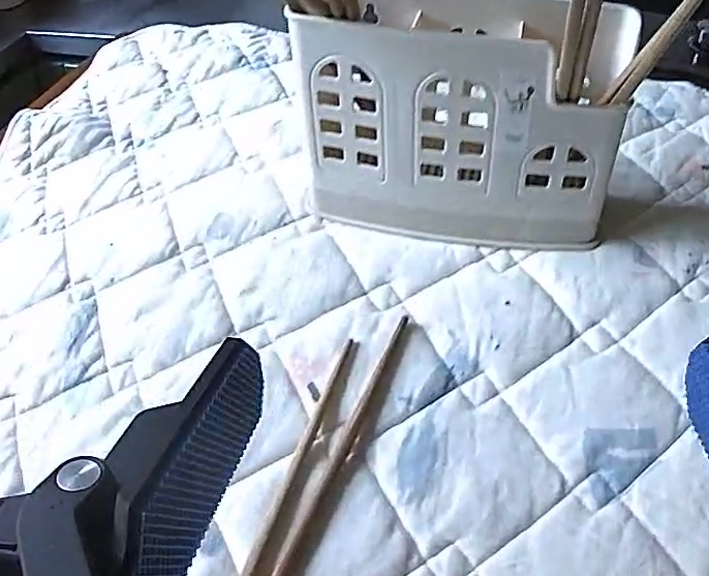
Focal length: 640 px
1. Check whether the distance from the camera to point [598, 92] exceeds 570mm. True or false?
false
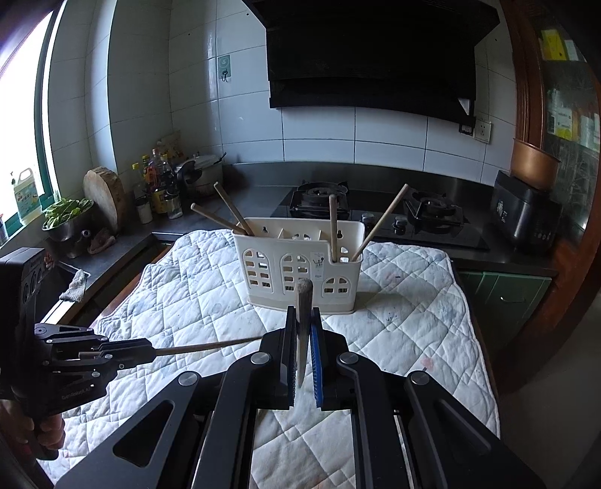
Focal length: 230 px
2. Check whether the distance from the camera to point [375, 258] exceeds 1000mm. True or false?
false
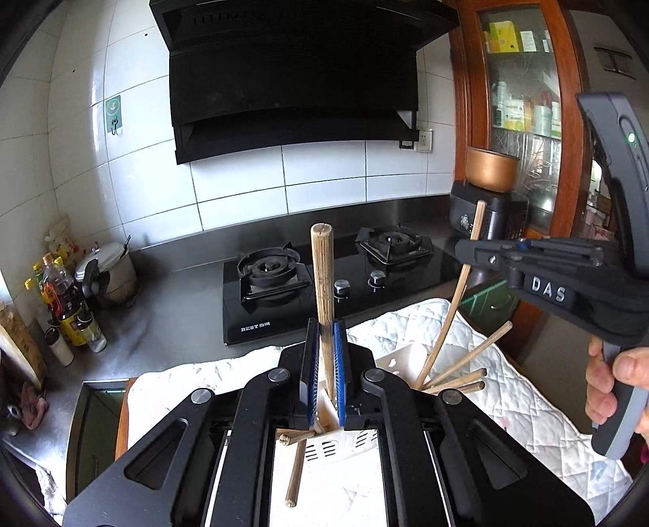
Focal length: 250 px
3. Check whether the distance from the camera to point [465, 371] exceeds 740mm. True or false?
false
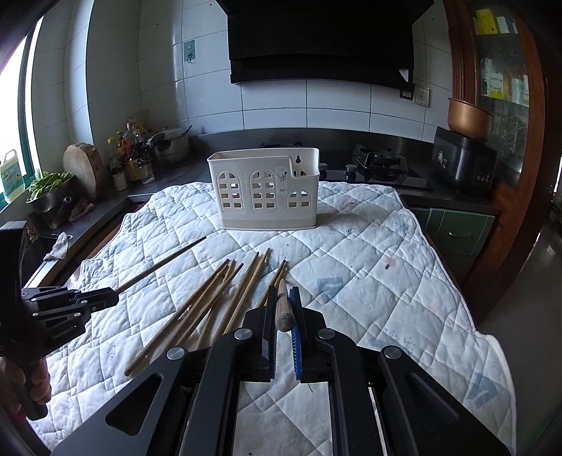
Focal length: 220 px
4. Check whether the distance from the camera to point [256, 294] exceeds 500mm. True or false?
false
